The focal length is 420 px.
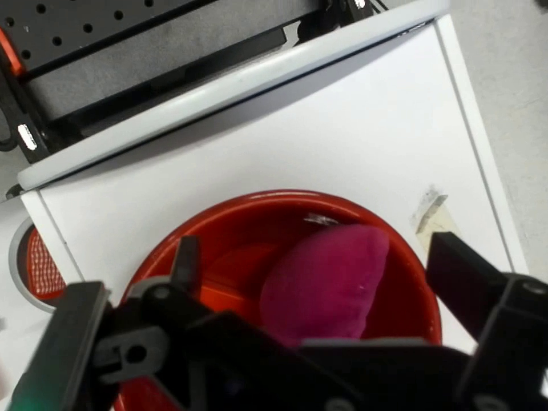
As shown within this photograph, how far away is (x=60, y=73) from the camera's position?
320mm

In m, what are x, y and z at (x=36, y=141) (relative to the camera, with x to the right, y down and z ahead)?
(-0.168, -0.045, 0.284)

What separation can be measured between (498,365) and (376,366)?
0.071 ft

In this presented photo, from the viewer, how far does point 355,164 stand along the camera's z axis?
248mm

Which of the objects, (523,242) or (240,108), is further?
(523,242)

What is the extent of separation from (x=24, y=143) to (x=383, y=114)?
9.48 inches

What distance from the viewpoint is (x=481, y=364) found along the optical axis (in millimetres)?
81

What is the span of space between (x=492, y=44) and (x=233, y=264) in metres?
1.204

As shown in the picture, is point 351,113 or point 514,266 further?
point 514,266

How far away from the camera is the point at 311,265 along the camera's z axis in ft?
0.631

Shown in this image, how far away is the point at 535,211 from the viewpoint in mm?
1269

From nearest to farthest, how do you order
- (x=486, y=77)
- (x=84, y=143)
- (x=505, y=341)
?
(x=505, y=341), (x=84, y=143), (x=486, y=77)

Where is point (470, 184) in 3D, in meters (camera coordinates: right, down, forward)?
(0.118, -0.013, 0.263)

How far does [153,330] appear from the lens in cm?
10.0

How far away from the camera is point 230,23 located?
13.41 inches

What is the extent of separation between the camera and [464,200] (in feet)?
0.867

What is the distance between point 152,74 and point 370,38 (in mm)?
203

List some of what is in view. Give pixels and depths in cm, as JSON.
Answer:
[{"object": "red bowl", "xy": [247, 237], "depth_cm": 22.9}, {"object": "raised panel", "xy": [230, 94], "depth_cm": 17.9}, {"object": "white cabinet", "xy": [333, 142], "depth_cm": 24.5}, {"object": "beetroot plushie", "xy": [324, 280], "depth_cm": 18.7}, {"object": "black clamp", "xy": [11, 94], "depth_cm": 28.0}]
